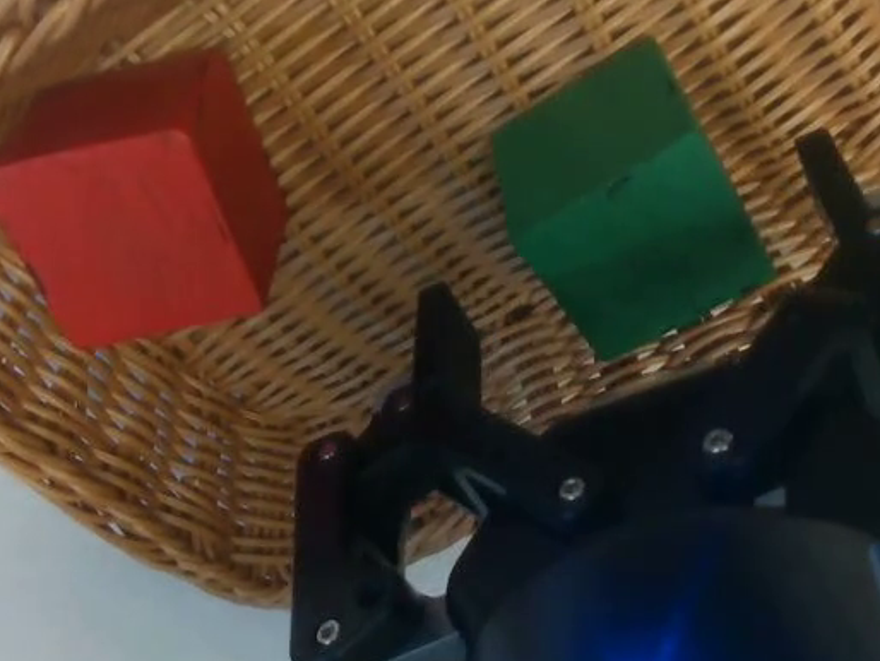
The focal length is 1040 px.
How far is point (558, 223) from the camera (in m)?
0.219
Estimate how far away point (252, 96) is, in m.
0.273
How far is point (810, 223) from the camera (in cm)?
28.8
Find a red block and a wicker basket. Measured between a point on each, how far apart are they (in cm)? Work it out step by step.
Red block: at (134, 197), depth: about 23.1 cm
Wicker basket: at (360, 149), depth: about 28.5 cm
Gap across the image: about 4.9 cm
Depth gap = 28.5 - 23.1 = 5.4 cm
Distance = sqrt(gap across the image^2 + depth gap^2) = sqrt(4.9^2 + 5.4^2) = 7.3 cm
